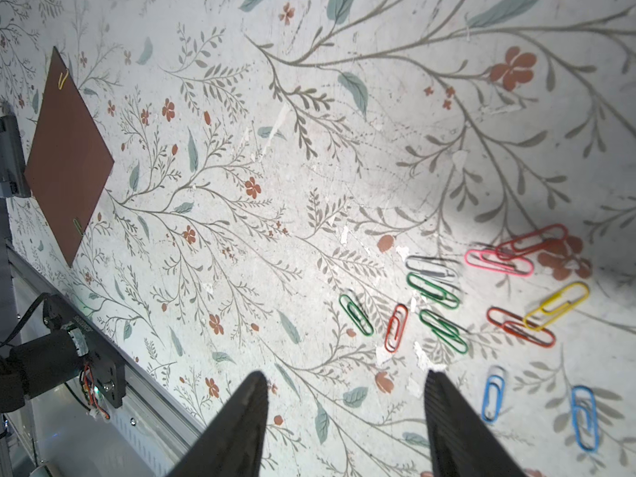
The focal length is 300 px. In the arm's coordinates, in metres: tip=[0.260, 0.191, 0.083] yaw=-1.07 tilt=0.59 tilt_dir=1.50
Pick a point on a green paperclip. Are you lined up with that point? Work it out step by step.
Green paperclip: at (442, 297)
Spot straight below the gripper: (421, 300)
Gap right in the picture ≈ 0.011 m
Gap up in the picture ≈ 0.004 m
Picture right, in the arm's axes = (cos(yaw), sin(yaw)) = (cos(-1.07), sin(-1.07)) = (0.480, -0.877)
Picture up, in the arm's axes = (-sin(yaw), cos(yaw)) = (0.877, 0.480)
Move = gap right * picture right + gap up * picture up = 0.011 * (0.480, -0.877) + 0.004 * (0.877, 0.480) = (0.009, -0.008) m
New position = tip + move = (0.260, 0.191) + (0.009, -0.008) = (0.269, 0.183) m
Distance to move = sqrt(0.009^2 + (-0.008)^2) = 0.012 m
Lined up (within 0.02 m)? 0.012 < 0.02, so yes
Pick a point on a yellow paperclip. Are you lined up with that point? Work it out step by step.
Yellow paperclip: at (569, 305)
Spot straight below the gripper: (421, 300)
Gap right in the picture ≈ 0.062 m
Gap up in the picture ≈ 0.012 m
Picture right, in the arm's axes = (cos(yaw), sin(yaw)) = (cos(-1.07), sin(-1.07)) = (0.480, -0.877)
Picture up, in the arm's axes = (-sin(yaw), cos(yaw)) = (0.877, 0.480)
Move = gap right * picture right + gap up * picture up = 0.062 * (0.480, -0.877) + 0.012 * (0.877, 0.480) = (0.040, -0.049) m
New position = tip + move = (0.260, 0.191) + (0.040, -0.049) = (0.300, 0.142) m
Distance to move = sqrt(0.040^2 + (-0.049)^2) = 0.063 m
Lined up (within 0.02 m)? 0.063 >= 0.02, so no
